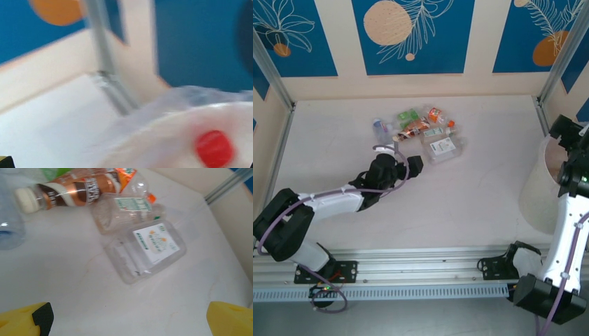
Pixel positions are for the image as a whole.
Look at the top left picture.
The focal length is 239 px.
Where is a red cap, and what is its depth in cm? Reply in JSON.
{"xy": [214, 150], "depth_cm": 18.9}
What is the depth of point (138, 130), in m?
0.177
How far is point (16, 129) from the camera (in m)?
0.573
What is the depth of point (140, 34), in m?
0.438
